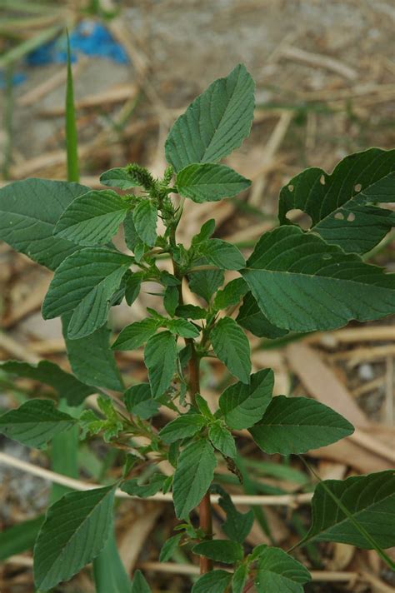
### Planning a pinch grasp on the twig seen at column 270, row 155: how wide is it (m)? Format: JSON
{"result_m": 0.011}

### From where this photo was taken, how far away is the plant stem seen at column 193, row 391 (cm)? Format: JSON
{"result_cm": 72.3}

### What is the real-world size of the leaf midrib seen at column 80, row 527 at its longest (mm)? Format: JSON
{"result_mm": 71}

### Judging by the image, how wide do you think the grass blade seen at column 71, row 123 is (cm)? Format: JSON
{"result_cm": 0.7}

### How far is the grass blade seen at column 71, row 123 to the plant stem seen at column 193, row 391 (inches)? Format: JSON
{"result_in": 9.7}

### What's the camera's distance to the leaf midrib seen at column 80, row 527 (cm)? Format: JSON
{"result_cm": 72.7}

